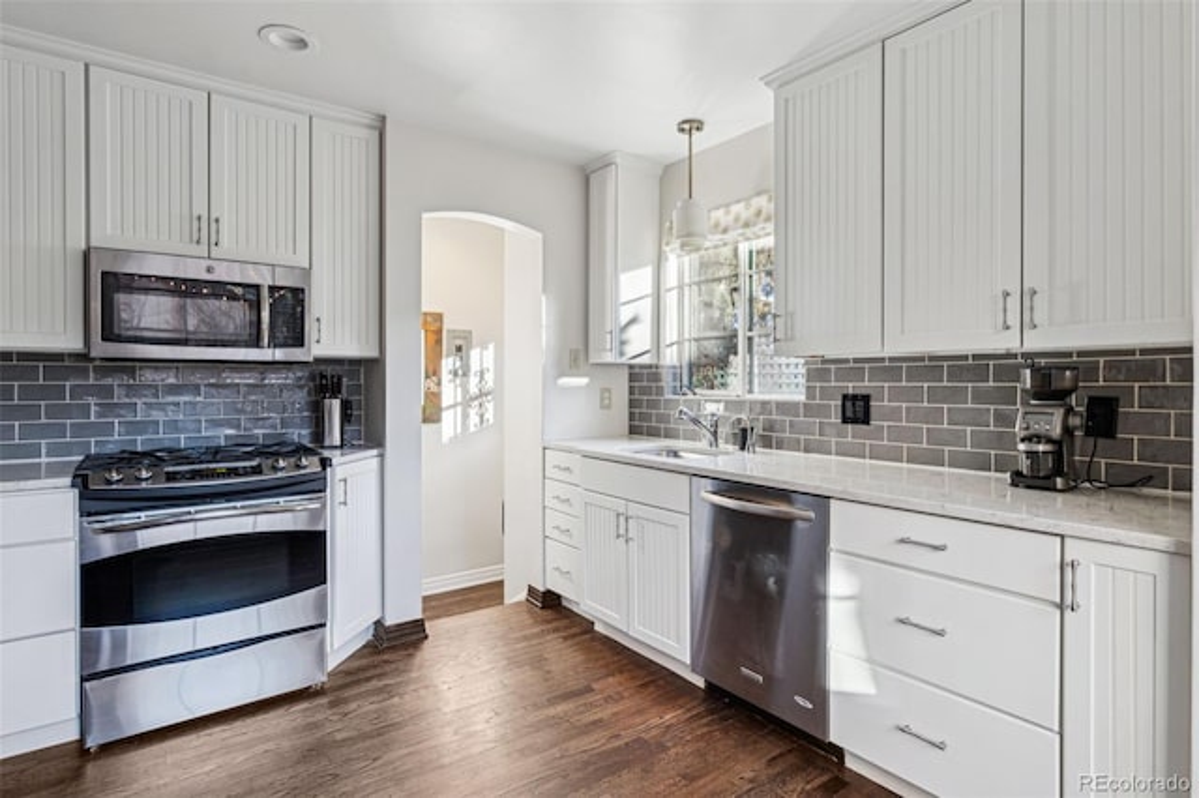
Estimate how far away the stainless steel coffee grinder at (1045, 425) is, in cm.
199.0
